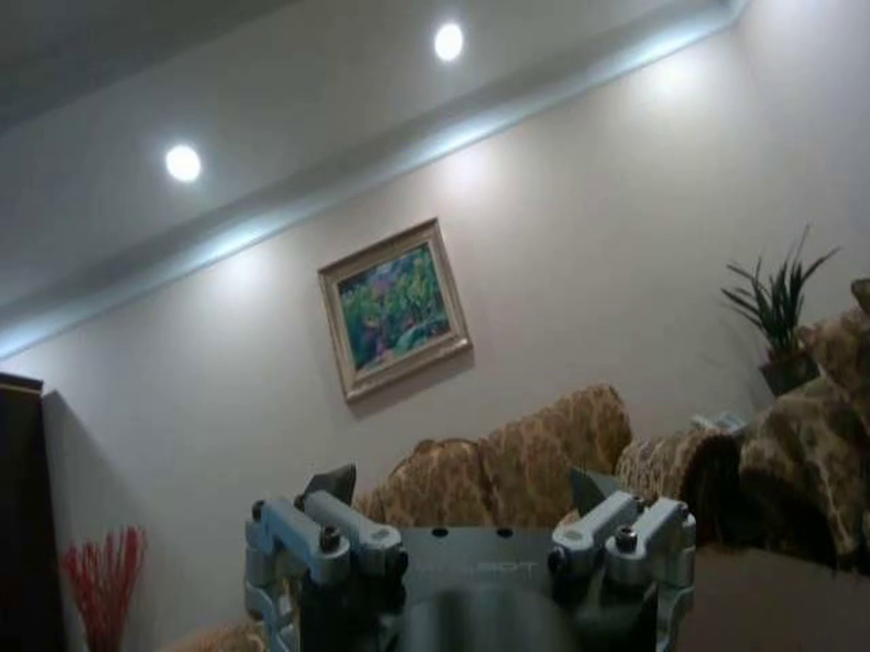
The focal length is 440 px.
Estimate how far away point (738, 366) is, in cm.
260.8
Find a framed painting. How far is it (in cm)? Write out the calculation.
Pixel: (394, 307)
Edges: (330, 337), (454, 282)
Apparent size = √((454 - 330)² + (337 - 282)²) = 136 px
True size ≈ 81.9 cm
Distance from the camera = focal length × true size / apparent size = 440 × 81.9 / 136 = 265.0 cm
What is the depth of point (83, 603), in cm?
231.2
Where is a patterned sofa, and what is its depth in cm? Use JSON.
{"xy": [510, 463], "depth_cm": 225.7}
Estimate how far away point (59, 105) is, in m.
2.106
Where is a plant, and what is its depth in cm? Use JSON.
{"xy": [775, 306], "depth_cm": 238.9}
